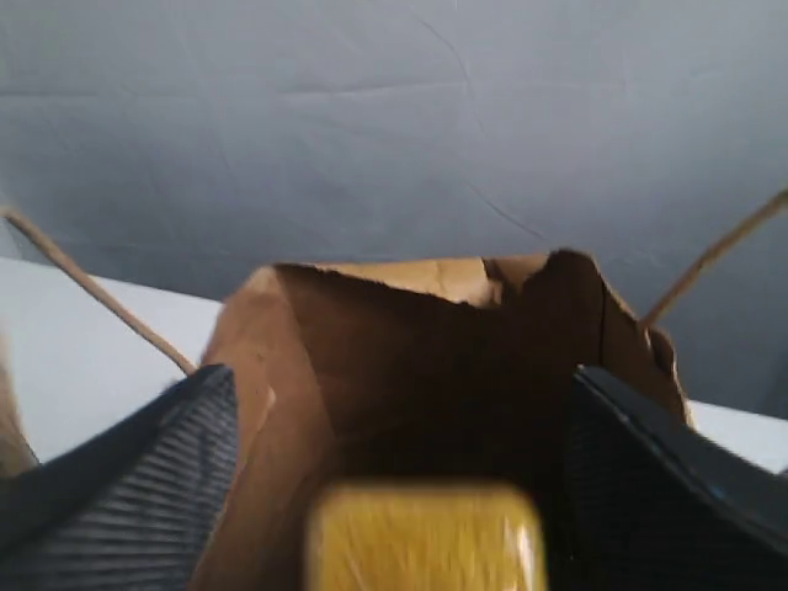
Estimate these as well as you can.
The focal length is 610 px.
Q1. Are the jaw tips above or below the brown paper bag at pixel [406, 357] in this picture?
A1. below

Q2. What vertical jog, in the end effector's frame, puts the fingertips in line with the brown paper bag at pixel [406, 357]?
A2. 2.9 in down

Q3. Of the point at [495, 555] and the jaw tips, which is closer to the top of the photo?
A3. the jaw tips

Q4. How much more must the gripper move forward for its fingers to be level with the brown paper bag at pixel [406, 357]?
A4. 6.7 in

